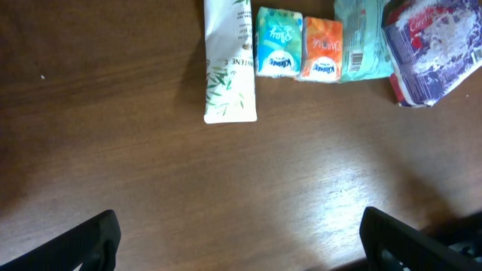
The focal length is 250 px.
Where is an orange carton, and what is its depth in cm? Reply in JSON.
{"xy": [321, 30], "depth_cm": 29.4}
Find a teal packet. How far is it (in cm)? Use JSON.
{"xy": [367, 65], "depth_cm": 30.7}
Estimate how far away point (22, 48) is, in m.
0.25
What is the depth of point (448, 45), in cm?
30.0
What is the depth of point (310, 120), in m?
0.33
